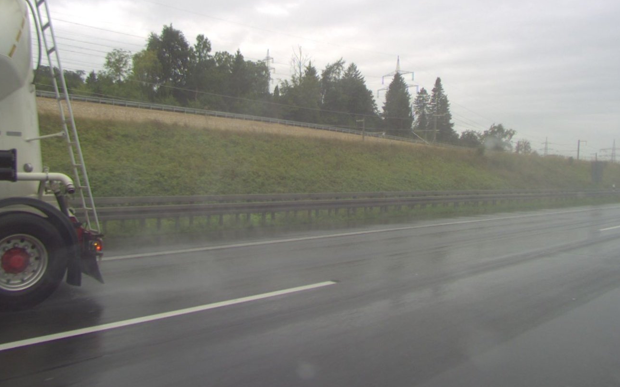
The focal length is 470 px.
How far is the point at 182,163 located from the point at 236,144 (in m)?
4.96

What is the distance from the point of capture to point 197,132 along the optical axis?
2162 cm

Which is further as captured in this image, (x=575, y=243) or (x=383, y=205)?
(x=383, y=205)

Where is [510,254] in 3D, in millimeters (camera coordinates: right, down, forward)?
(3866, 1130, 9548)

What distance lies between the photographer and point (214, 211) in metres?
13.3

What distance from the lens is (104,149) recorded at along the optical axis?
55.3 ft

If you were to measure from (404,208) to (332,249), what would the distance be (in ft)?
37.5

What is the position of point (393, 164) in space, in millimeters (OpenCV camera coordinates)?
(5001, -1681, 29024)

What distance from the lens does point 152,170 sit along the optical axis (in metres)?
16.4

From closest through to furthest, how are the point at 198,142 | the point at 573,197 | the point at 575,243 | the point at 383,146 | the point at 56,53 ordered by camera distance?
the point at 56,53 → the point at 575,243 → the point at 198,142 → the point at 383,146 → the point at 573,197

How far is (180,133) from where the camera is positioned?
823 inches

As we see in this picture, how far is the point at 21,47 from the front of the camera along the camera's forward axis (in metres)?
4.89

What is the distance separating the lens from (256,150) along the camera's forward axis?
880 inches

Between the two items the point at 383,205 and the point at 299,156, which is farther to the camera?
the point at 299,156

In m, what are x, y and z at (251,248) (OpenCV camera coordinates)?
(-1.21, 1.09, 9.86)

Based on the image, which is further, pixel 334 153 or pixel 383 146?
pixel 383 146

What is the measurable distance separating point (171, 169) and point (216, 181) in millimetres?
1754

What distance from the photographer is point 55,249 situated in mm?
5365

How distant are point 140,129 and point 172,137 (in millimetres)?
1408

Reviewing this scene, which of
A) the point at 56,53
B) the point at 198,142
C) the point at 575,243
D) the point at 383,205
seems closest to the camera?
the point at 56,53

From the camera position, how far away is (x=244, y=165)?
20387mm

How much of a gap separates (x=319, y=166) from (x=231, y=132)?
479 centimetres

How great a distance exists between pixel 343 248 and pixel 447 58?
7.32m
